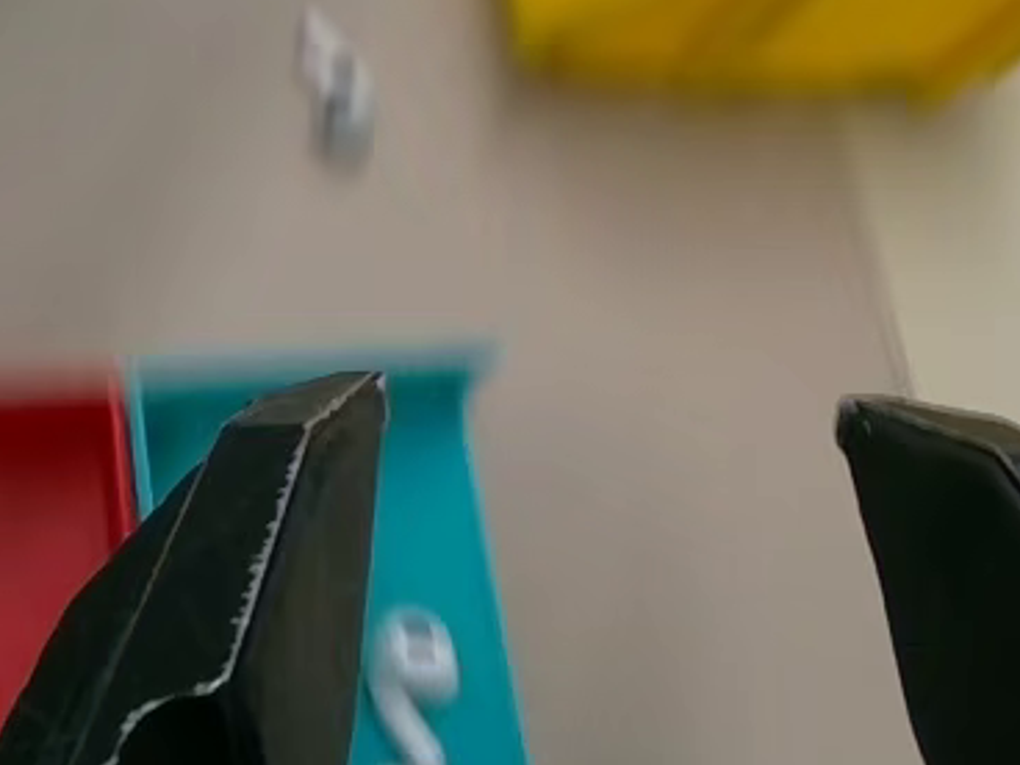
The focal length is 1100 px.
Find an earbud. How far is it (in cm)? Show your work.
Location: (414, 666)
Edge pixels: (403, 759), (421, 610)
Span in the image = sqrt((421 - 403)^2 + (759 - 610)^2) = 150 px
Physical span: about 2.7 cm
Depth = focal length * physical span / span in the image = 1100 * 2.7 / 150 = 19.8 cm
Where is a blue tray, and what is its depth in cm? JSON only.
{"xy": [450, 588], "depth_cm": 21.2}
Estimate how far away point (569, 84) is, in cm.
27.4
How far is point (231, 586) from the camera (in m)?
0.064
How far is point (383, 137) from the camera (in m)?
0.251
